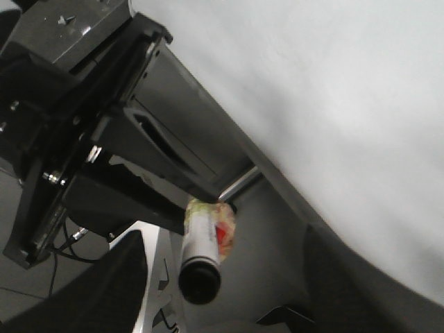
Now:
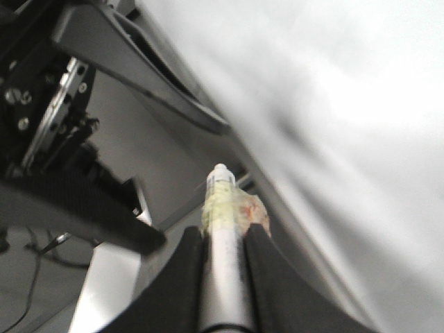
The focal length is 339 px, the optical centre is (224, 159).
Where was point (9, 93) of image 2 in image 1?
moved
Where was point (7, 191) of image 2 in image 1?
moved
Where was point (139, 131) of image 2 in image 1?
hidden
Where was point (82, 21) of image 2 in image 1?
moved
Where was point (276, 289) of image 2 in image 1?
on the gripper
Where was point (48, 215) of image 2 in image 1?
moved
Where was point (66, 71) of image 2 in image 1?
moved
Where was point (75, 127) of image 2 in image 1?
moved
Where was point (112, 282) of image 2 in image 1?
hidden
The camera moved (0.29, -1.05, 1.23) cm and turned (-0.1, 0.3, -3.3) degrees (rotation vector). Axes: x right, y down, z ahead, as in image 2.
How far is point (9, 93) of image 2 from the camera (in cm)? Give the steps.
In image 1: it moved, so can't triangulate
Depth by eye ≈ 14.6 cm
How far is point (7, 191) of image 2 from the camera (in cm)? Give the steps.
In image 1: it moved, so can't triangulate
Depth by eye ≈ 13.4 cm
